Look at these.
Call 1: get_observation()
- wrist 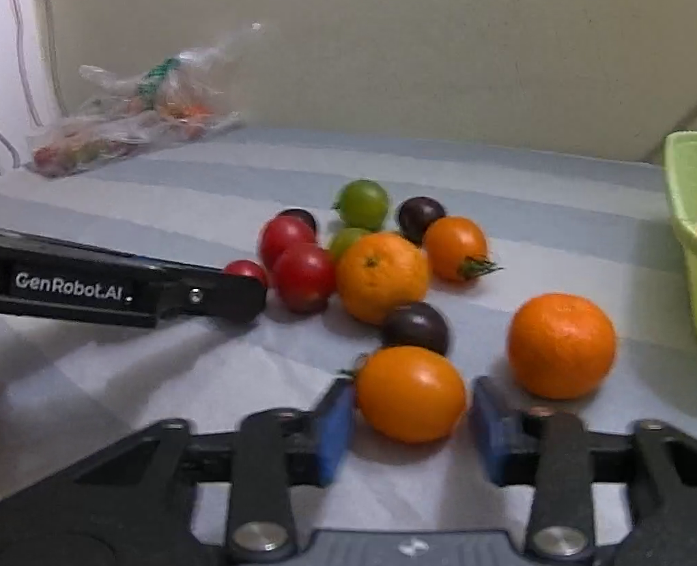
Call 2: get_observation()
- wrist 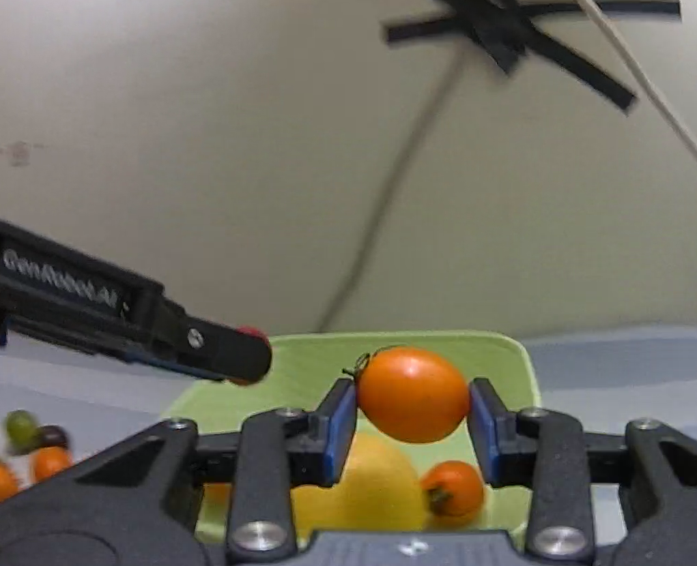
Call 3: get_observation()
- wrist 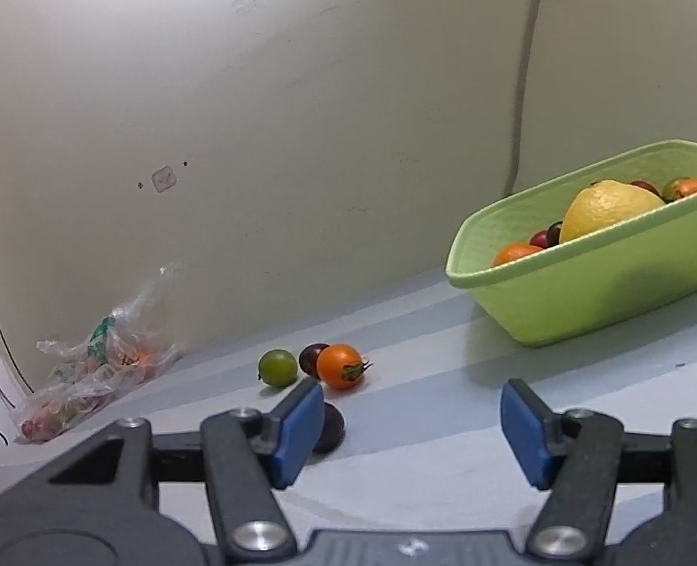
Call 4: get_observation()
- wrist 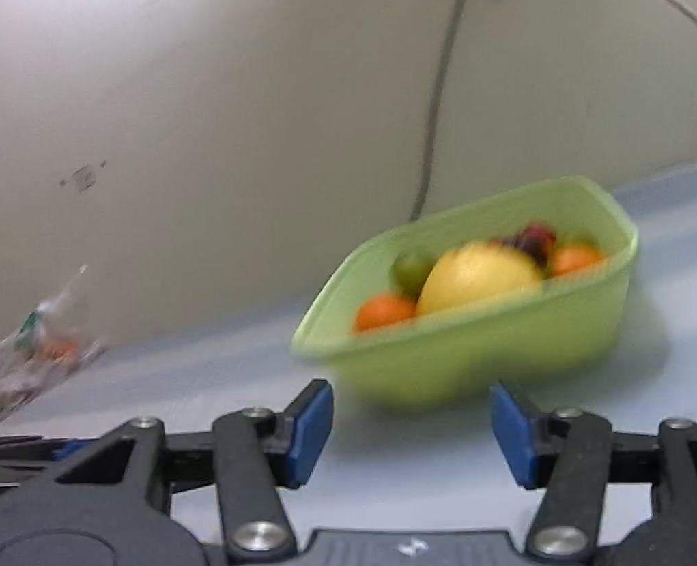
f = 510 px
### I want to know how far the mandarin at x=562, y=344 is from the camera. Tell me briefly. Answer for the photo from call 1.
It's about 14.7 cm away.

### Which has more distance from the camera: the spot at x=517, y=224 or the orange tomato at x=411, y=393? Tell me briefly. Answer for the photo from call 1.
The spot at x=517, y=224 lies farther out.

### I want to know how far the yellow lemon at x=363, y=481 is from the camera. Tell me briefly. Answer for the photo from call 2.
16.9 cm from the camera.

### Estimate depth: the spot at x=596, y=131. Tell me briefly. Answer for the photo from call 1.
37.4 cm, roughly.

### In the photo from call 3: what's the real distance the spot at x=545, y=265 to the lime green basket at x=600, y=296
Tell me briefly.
Looks like 3.5 cm.

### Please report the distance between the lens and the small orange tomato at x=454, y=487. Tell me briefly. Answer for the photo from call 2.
Looks like 16.5 cm.

